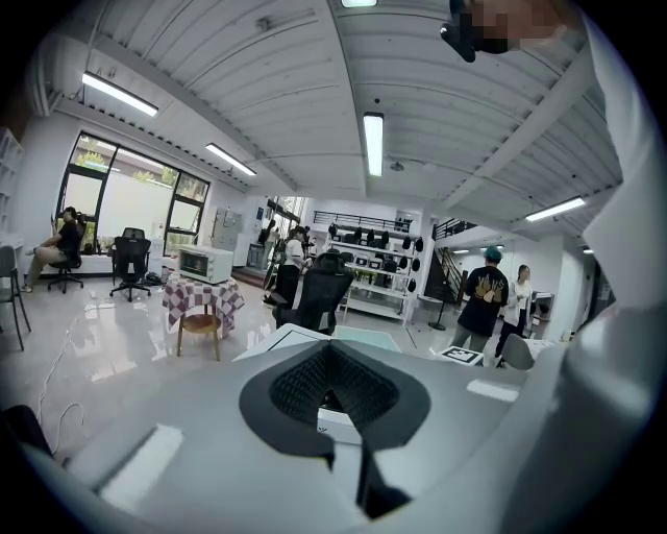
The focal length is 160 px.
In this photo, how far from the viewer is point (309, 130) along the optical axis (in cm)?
192.8

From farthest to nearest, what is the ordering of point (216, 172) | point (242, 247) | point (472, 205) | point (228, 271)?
1. point (242, 247)
2. point (216, 172)
3. point (472, 205)
4. point (228, 271)

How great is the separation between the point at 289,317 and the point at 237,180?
4688 mm

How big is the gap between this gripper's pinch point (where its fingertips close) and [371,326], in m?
2.925

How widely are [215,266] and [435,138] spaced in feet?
9.464

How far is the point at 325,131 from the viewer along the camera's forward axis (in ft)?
6.270

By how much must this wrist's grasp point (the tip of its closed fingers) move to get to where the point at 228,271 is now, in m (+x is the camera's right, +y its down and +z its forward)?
(-0.937, 0.021, 1.179)

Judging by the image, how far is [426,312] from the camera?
3.384 m

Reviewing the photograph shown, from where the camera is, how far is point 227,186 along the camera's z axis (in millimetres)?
3824

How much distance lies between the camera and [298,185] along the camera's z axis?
4.092 meters

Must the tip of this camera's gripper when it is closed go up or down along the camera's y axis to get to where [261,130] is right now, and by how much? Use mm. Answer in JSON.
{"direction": "up", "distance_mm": 2184}

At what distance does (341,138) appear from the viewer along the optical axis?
6.558 feet

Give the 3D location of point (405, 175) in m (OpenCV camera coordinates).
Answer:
(1.443, -1.689, 2.623)

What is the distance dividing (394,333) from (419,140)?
3088 mm

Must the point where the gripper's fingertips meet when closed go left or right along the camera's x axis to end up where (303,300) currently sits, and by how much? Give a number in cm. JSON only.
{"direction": "left", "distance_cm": 21.6}

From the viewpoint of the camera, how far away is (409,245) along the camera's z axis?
293.2 centimetres

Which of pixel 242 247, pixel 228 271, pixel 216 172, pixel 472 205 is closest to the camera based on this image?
pixel 228 271

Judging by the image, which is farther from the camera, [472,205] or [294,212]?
[294,212]

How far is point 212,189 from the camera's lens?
3.395 meters

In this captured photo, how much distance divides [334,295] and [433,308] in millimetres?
3358

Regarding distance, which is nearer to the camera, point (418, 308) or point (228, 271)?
point (228, 271)

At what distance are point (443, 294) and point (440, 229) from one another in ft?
9.750

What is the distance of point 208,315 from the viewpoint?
1.402 metres

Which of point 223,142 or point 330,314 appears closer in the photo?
point 330,314

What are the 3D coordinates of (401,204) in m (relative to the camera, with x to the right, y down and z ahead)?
(1.698, -1.405, 3.447)

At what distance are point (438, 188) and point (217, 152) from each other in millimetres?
4204

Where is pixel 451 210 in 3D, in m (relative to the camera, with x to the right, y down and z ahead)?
(2.899, -1.283, 3.118)
